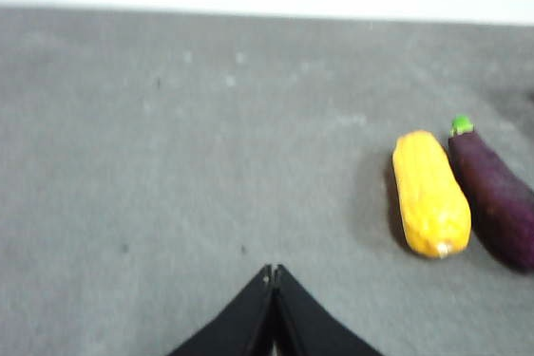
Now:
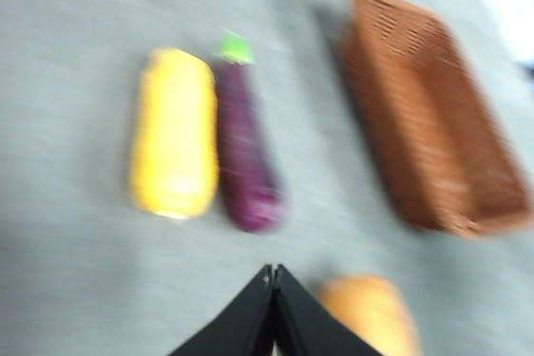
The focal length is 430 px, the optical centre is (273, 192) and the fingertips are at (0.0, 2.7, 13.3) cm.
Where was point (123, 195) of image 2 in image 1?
[394, 246]
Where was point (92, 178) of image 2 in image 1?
[365, 235]
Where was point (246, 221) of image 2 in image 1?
[526, 253]
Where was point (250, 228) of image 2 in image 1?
[530, 266]
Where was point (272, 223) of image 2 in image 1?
out of view
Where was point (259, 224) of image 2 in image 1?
out of view
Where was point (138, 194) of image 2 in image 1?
[408, 236]
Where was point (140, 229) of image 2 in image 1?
[417, 272]
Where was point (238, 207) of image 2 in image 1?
[511, 242]
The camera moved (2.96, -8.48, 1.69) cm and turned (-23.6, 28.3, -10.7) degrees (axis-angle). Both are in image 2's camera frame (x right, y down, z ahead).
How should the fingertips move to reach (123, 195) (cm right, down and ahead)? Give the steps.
Same point in image 1: (394, 246)
Lens distortion: small
With the camera's turn undone = (394, 246) rotated by (23.6, -28.3, 10.7) degrees = (181, 64)
Parallax in y = 64 - 195 = -131 px
Pixels from centre = 64 - 192 = -128 px
Depth = (focal length * move down - pixels from centre * move ahead) / parallax = (430 * (-8.48) - (-128) * 1.69) / (-131) = (-3646.4 - (-216.32)) / (-131) = -3430.08 / (-131) = 26.2 cm
Right of the camera = (x - centre x) * depth / focal length = (123 - 273) * 26.2 / 430 = -9.1 cm
Down from the camera = (y - centre y) * depth / focal length = (195 - 192) * 26.2 / 430 = 0.2 cm
Offset = (right, down, depth) - fingertips = (-9.1, 0.2, 26.2) - (0.0, 2.7, 13.3) = (-9.1, -2.5, 12.9) cm
If I closed now, would that point be between the fingertips? no
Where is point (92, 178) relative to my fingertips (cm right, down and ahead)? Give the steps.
Same point in image 1: (365, 235)
Lens distortion: small
With the camera's turn undone = (365, 235) rotated by (23.6, -28.3, 10.7) degrees = (153, 46)
Parallax in y = 46 - 178 = -132 px
Pixels from centre = 46 - 192 = -146 px
Depth = (focal length * move down - pixels from centre * move ahead) / parallax = (430 * (-8.48) - (-146) * 1.69) / (-132) = (-3646.4 - (-246.74)) / (-132) = -3399.66 / (-132) = 25.8 cm
Right of the camera = (x - centre x) * depth / focal length = (92 - 273) * 25.8 / 430 = -10.9 cm
Down from the camera = (y - centre y) * depth / focal length = (178 - 192) * 25.8 / 430 = -0.8 cm
Offset = (right, down, depth) - fingertips = (-10.9, -0.8, 25.8) - (0.0, 2.7, 13.3) = (-10.9, -3.5, 12.5) cm
If I closed now, would that point be between the fingertips? no
